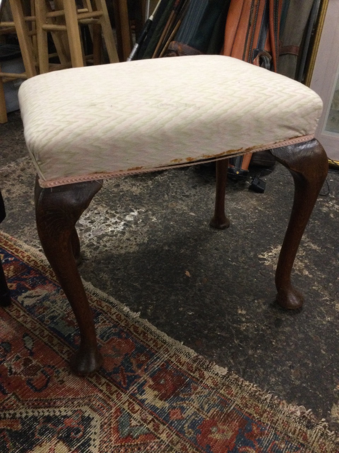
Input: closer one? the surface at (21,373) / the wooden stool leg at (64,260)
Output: The wooden stool leg at (64,260).
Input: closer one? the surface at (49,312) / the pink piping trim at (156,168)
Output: The pink piping trim at (156,168).
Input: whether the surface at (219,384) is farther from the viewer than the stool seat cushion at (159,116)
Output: Yep.
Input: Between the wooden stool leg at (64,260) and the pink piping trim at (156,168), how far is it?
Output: 22cm.
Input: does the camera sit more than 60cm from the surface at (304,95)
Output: Yep.
